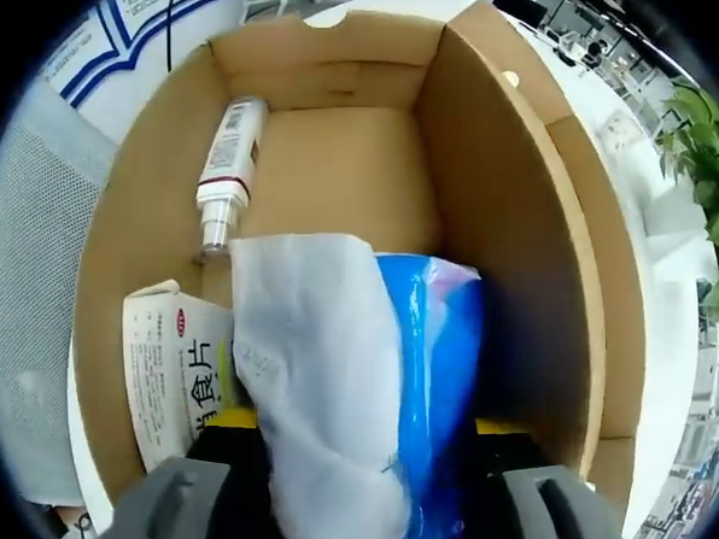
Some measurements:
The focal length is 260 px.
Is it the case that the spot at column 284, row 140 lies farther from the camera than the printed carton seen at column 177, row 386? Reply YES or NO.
YES
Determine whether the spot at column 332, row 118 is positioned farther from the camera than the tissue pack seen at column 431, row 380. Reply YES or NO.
YES
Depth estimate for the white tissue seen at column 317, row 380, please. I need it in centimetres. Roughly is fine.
7 cm
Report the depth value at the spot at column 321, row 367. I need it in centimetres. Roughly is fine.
7 cm
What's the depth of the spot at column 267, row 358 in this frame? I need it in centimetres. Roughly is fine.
8 cm
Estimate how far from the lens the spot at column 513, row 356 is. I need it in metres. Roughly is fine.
0.08 m
